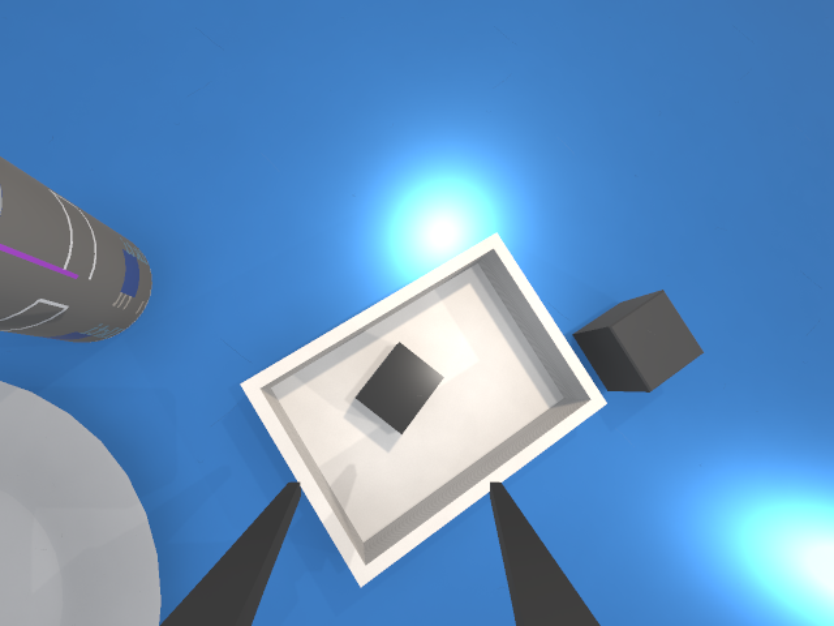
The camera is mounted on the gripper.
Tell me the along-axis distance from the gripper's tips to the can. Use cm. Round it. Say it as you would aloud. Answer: six centimetres
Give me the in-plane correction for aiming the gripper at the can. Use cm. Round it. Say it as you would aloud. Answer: left: fourteen centimetres, up: six centimetres
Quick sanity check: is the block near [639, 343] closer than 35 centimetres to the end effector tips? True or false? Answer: true
